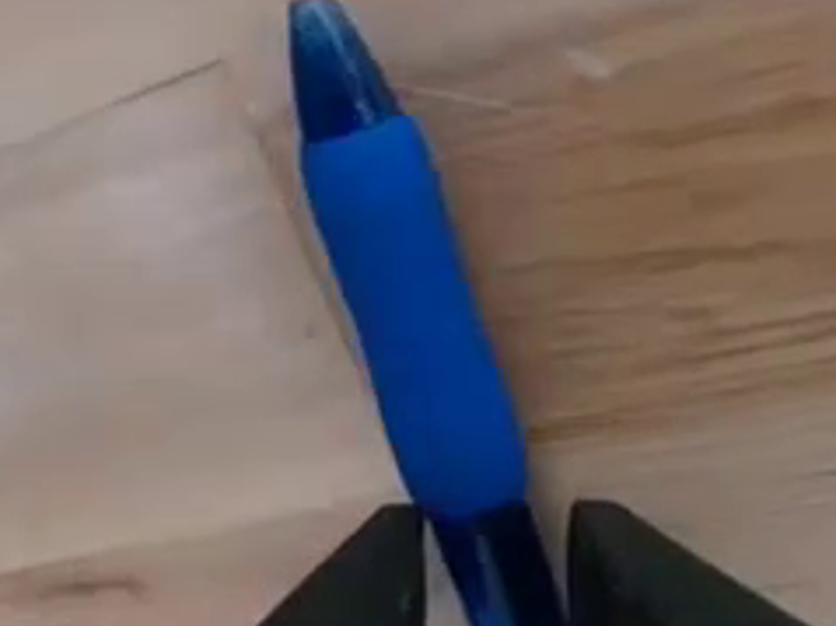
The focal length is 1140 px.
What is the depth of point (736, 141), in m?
0.078
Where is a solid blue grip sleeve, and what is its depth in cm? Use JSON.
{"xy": [372, 180], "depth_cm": 8.0}
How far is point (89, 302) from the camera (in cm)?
9.6
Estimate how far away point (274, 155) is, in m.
0.087
